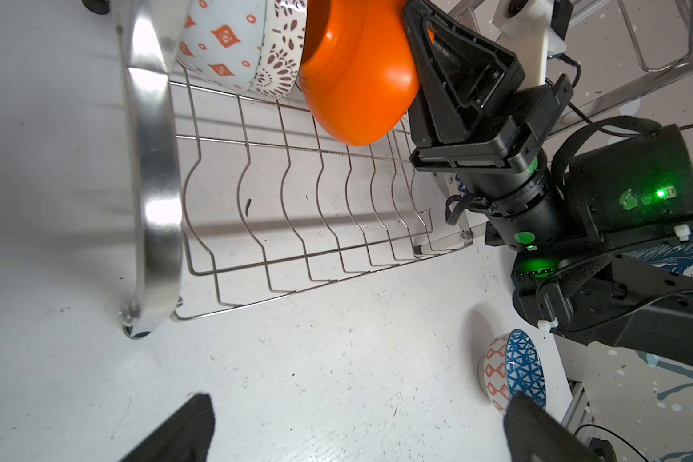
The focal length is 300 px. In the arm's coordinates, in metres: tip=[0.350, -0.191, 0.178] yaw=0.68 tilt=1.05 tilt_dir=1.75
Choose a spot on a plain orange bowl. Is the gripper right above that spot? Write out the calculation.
Plain orange bowl: at (357, 66)
Where the gripper would land: (203, 388)
Offset right in the picture ≈ 0.014 m
Offset up in the picture ≈ 0.167 m
Picture right, in the arm's axes = (cos(yaw), sin(yaw)) = (cos(0.68), sin(0.68)) = (0.778, 0.629)
Picture up, in the arm's axes = (-sin(yaw), cos(yaw)) = (-0.629, 0.778)
Move = offset right · picture right + offset up · picture up = 0.014 · (0.778, 0.629) + 0.167 · (-0.629, 0.778) = (-0.094, 0.139) m
New position = tip + move = (0.350, -0.191) + (-0.094, 0.139) = (0.256, -0.052) m
Distance to move = √((-0.094)² + 0.139²) = 0.168 m
Lined up (within 0.02 m)? 0.168 ≥ 0.02, so no
